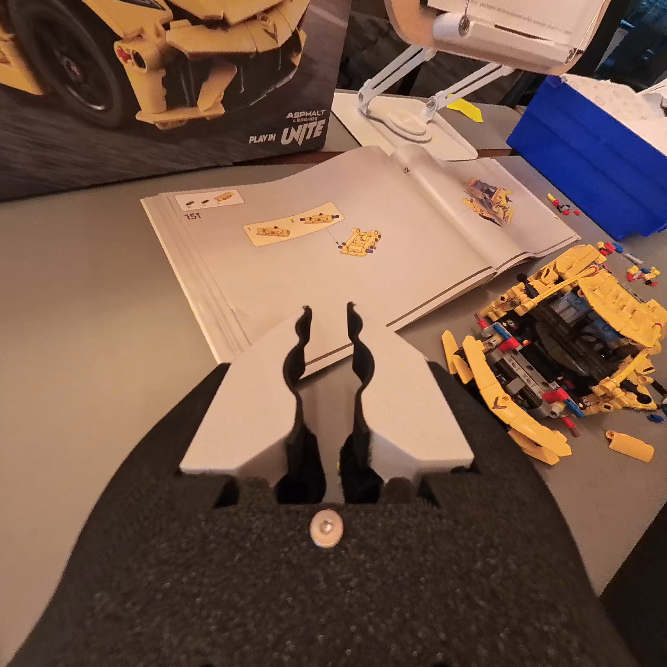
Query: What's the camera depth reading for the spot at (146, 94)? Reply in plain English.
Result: The spot at (146, 94) has a depth from the camera of 19.6 centimeters.
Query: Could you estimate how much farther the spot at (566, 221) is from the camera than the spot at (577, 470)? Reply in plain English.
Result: The extra depth of the spot at (566, 221) over the spot at (577, 470) is 21.5 centimeters.
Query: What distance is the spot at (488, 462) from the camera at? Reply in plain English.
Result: Seen from the camera, the spot at (488, 462) lies at a depth of 6.5 centimeters.
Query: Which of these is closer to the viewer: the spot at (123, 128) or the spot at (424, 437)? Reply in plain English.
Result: Out of the spot at (123, 128) and the spot at (424, 437), closest to the camera is the spot at (424, 437).
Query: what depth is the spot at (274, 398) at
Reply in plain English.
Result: From where the picture was taken, the spot at (274, 398) is about 8.1 centimeters away.
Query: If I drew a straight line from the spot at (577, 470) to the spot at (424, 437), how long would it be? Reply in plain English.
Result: The distance separating the spot at (577, 470) and the spot at (424, 437) is roughly 23.6 centimeters.
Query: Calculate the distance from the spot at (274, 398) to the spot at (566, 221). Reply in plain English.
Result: The actual distance between the spot at (274, 398) and the spot at (566, 221) is close to 55.1 centimeters.
